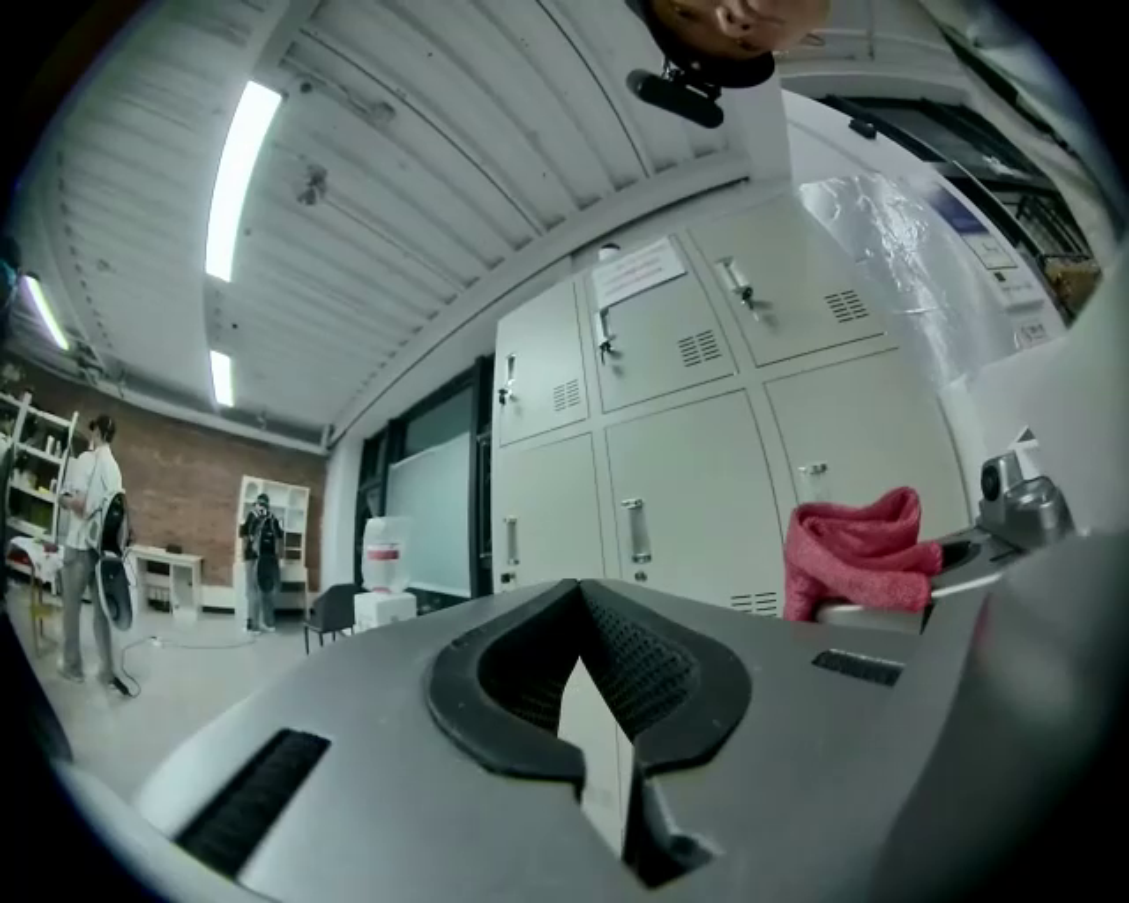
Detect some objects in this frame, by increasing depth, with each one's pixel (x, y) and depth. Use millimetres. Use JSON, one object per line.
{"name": "gray metal locker", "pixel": [695, 505], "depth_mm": 394}
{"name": "gray metal locker", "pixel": [665, 339], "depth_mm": 488}
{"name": "gray metal locker", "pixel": [545, 517], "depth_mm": 541}
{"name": "gray metal locker", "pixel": [540, 387], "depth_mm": 638}

